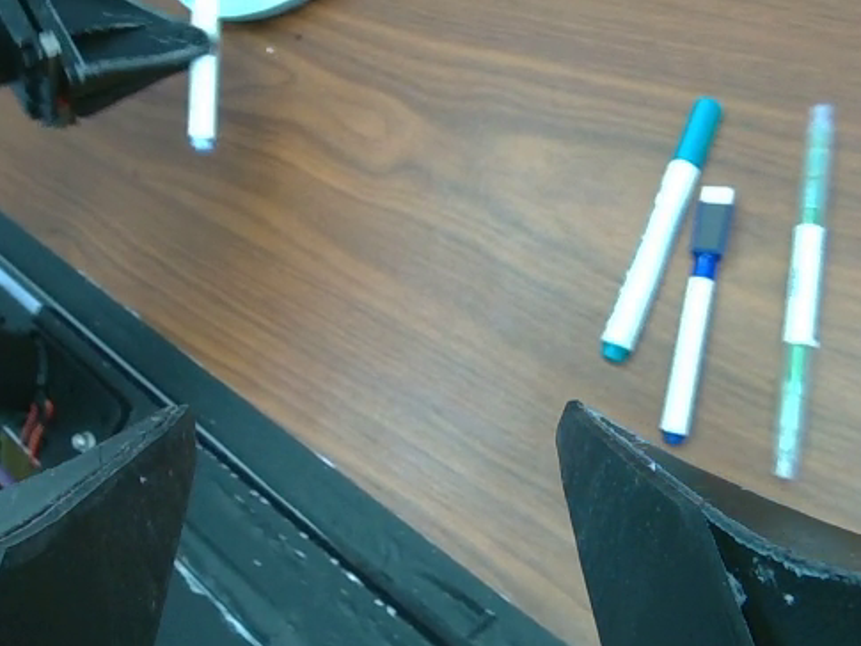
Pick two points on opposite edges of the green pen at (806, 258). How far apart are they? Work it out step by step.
Actual size ≈ 15.6 cm
Endpoints: (789, 478), (818, 105)
Apparent size = √((818 - 789)² + (478 - 105)²) = 374 px
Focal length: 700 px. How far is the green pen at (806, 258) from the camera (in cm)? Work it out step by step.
Depth = focal length · actual size / apparent size = 700 · 15.6 / 374 = 29.2 cm
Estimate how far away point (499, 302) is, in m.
0.343
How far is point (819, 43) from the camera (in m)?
0.296
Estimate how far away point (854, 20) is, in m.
0.291
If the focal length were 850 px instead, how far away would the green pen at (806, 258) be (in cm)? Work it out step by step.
Depth = focal length · actual size / apparent size = 850 · 15.6 / 374 = 35.5 cm
